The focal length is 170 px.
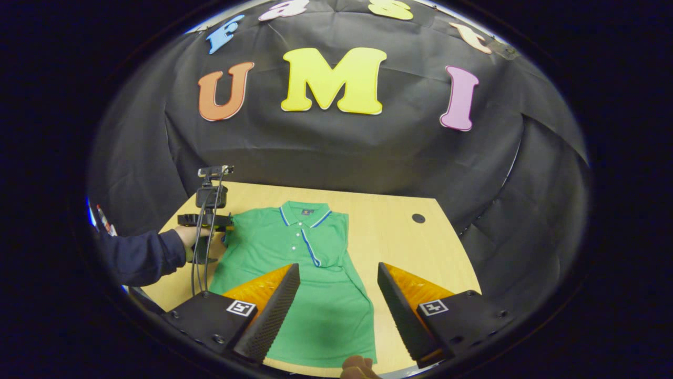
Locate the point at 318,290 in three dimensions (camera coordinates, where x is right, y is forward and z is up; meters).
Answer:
(-0.043, 0.335, -0.252)

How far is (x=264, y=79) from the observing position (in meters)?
0.452

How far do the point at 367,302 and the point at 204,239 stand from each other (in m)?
0.394

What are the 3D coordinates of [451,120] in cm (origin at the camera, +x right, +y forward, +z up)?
(42.7, 47.0, 31.5)

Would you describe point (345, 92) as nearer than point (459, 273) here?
No

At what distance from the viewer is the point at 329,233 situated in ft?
1.635

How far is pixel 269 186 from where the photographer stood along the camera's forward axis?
0.714 meters

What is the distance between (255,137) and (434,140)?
69.3 centimetres

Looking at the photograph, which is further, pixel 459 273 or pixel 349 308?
pixel 459 273

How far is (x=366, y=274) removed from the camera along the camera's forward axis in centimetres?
38.3

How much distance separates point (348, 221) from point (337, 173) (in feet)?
0.760

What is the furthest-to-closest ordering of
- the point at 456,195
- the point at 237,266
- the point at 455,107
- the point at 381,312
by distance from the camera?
1. the point at 456,195
2. the point at 455,107
3. the point at 237,266
4. the point at 381,312

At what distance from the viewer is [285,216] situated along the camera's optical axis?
548mm

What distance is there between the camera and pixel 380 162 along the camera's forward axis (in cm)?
62.5

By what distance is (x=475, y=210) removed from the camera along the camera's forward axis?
0.703 m

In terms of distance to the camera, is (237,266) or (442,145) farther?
(442,145)

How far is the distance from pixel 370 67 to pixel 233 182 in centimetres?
81.0

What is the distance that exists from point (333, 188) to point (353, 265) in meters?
0.402

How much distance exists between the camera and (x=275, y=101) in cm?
50.7

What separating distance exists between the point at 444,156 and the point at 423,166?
0.102 meters

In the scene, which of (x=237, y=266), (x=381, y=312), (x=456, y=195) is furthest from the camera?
(x=456, y=195)

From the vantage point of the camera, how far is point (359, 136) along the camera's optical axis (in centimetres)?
56.7

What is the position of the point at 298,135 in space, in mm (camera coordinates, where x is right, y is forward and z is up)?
(-144, 582, 249)
